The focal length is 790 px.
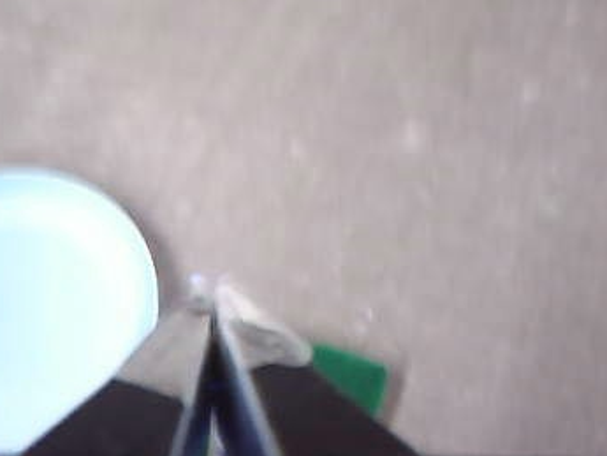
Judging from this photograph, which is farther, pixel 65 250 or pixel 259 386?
pixel 65 250

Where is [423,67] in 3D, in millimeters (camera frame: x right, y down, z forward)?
(83, -111, 554)

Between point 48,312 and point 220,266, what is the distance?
10.2cm

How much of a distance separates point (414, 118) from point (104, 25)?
24.5 cm

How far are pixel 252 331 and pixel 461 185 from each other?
404mm

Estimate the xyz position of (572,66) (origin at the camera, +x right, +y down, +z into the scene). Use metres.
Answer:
(0.181, -0.110, 0.553)

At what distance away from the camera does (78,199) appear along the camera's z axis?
46.7 centimetres

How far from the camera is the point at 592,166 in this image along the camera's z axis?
0.51m

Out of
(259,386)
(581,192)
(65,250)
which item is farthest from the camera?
(581,192)

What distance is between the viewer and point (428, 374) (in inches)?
16.99

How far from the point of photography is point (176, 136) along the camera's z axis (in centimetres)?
52.2

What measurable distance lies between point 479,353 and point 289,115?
0.643 feet

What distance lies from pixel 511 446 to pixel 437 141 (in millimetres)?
192

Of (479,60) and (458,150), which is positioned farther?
(479,60)

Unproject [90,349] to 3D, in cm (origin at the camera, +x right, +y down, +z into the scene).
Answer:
(-11.6, 6.6, 43.1)

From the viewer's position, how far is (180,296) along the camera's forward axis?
1.494ft

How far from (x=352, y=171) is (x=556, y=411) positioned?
176 mm

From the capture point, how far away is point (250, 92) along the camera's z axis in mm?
543

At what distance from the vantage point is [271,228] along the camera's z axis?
482mm

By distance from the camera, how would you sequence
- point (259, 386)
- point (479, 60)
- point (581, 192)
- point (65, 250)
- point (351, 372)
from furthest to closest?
1. point (479, 60)
2. point (581, 192)
3. point (65, 250)
4. point (351, 372)
5. point (259, 386)

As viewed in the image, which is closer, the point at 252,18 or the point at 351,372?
the point at 351,372

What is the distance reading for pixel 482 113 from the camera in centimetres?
53.1

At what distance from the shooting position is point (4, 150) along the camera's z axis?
51.5cm
